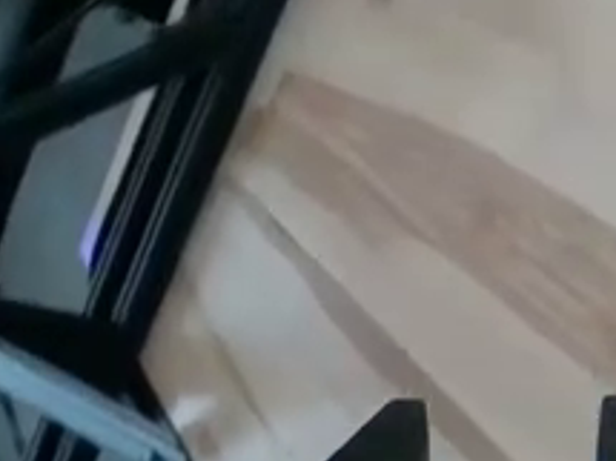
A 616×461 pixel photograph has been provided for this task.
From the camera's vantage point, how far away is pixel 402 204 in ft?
1.369

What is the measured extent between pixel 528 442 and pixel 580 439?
23 mm

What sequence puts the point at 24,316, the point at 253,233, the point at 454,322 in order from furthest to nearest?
the point at 24,316
the point at 253,233
the point at 454,322

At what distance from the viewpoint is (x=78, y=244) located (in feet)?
2.475

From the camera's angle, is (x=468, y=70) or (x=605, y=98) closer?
(x=605, y=98)

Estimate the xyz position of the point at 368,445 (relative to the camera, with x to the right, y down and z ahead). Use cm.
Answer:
(0.6, 2.1, 9.0)

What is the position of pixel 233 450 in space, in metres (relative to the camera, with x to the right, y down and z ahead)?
(-0.038, 0.117, 0.493)

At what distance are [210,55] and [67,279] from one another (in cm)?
25.8

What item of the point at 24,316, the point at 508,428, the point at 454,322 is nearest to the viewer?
the point at 508,428

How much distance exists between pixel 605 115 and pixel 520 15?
0.246ft

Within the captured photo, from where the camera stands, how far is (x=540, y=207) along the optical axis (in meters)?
0.343

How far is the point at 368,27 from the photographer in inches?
18.95

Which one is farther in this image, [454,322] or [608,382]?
[454,322]

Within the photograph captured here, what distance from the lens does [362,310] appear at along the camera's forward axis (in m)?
0.425

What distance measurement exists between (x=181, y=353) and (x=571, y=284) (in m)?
0.309

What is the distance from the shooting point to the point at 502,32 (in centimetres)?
38.7

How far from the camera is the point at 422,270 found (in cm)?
39.4

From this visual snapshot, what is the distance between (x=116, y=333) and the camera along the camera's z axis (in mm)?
620

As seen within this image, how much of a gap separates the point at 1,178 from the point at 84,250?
253mm

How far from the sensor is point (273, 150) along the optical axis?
1.757ft

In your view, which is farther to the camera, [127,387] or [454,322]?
[127,387]

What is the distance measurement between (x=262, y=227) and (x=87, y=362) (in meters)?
0.163

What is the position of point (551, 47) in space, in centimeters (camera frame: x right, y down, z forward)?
(9.6, -7.2, 35.9)
